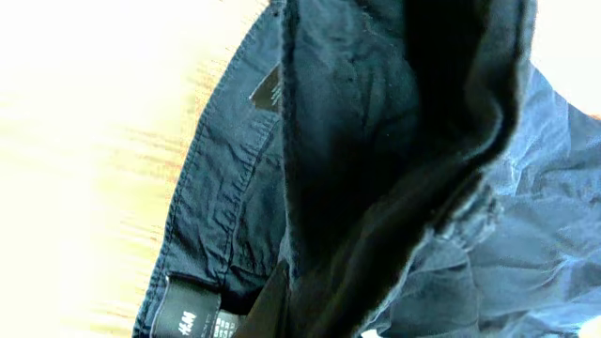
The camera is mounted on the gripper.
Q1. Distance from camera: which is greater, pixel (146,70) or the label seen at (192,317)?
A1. label seen at (192,317)

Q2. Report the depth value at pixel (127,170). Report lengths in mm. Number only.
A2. 189

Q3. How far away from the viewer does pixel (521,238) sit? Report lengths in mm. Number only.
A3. 281

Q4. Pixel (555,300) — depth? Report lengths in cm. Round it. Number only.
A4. 33

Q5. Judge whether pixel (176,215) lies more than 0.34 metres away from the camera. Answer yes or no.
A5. no

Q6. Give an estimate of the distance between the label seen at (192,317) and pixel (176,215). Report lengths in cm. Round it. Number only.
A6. 8

